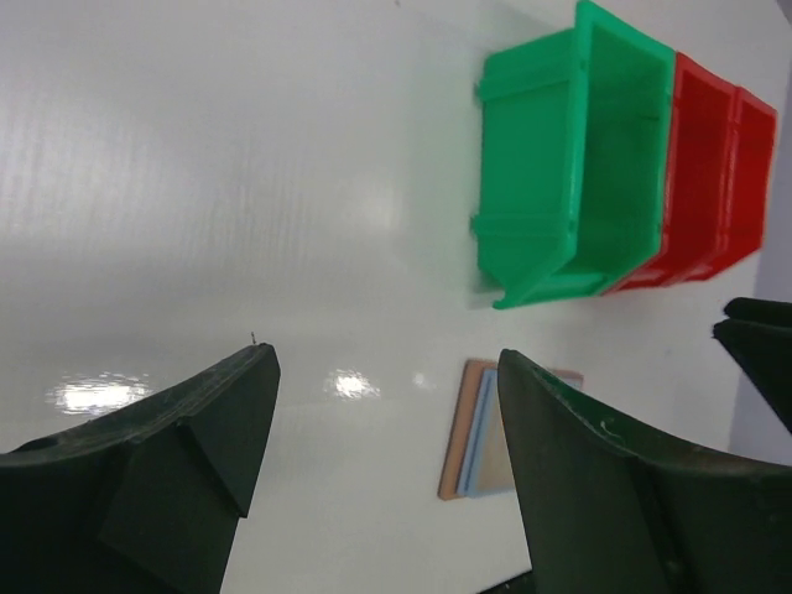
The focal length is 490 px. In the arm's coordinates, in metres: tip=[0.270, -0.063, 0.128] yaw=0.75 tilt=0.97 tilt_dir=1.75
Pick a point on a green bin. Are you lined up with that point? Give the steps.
Green bin: at (576, 99)
Where the gripper would land if lowered straight down: (248, 309)
Gap right in the picture ≈ 0.162 m
Gap up in the picture ≈ 0.114 m
Picture right, in the arm's axes = (cos(yaw), sin(yaw)) = (cos(0.75), sin(0.75)) = (0.732, 0.682)
Picture up, in the arm's axes = (-sin(yaw), cos(yaw)) = (-0.682, 0.732)
Move = gap right × picture right + gap up × picture up = 0.162 × (0.732, 0.682) + 0.114 × (-0.682, 0.732) = (0.041, 0.194) m
New position = tip + move = (0.270, -0.063) + (0.041, 0.194) = (0.311, 0.131) m
Distance to move = √(0.041² + 0.194²) = 0.198 m
Lined up (within 0.02 m)? 0.198 ≥ 0.02, so no
